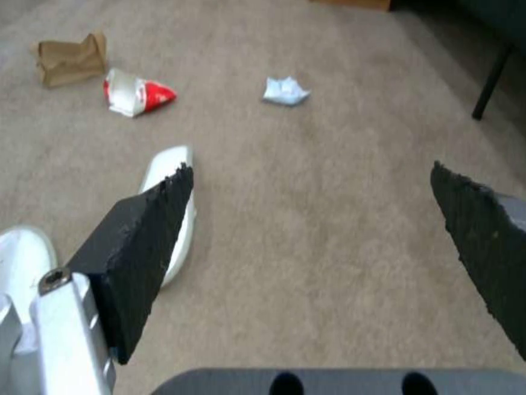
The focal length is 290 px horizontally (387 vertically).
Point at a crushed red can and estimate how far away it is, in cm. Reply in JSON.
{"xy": [131, 95], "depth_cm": 68.6}
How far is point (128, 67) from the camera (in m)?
0.83
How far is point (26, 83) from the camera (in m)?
0.72
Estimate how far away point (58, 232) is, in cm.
47.7
